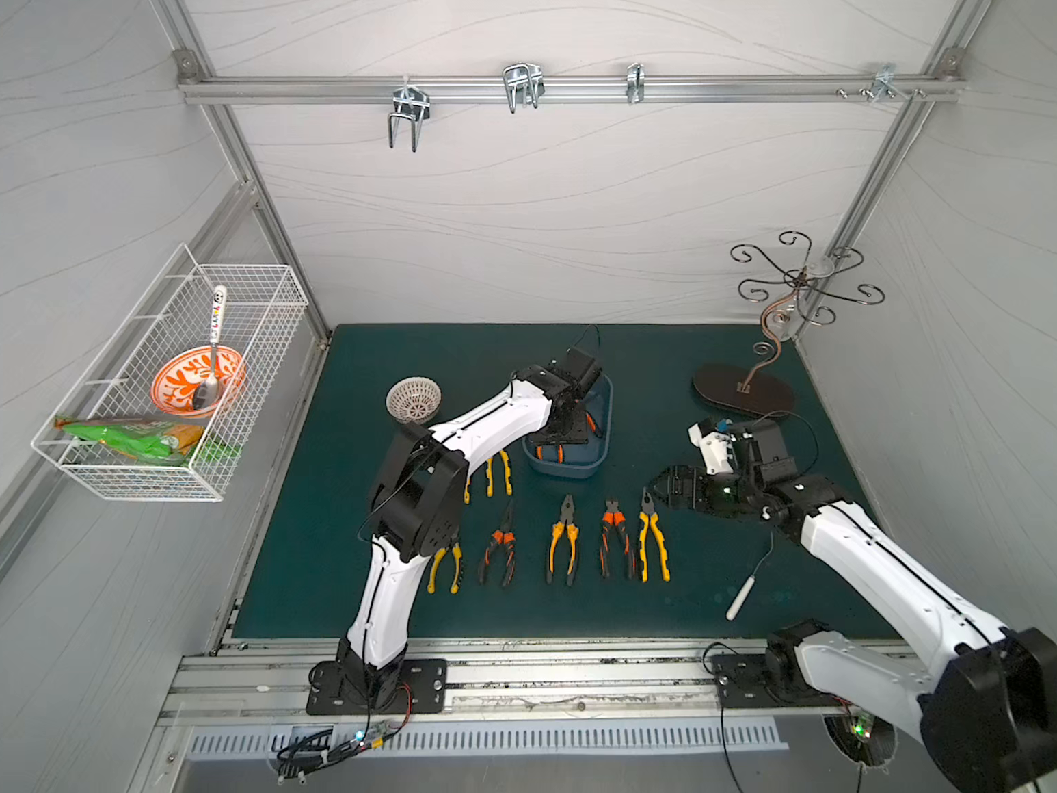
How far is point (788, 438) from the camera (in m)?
0.651
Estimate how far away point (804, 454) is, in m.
0.665
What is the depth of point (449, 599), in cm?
83.5
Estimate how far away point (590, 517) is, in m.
0.916
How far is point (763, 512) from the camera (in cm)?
60.5
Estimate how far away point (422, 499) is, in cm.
53.4
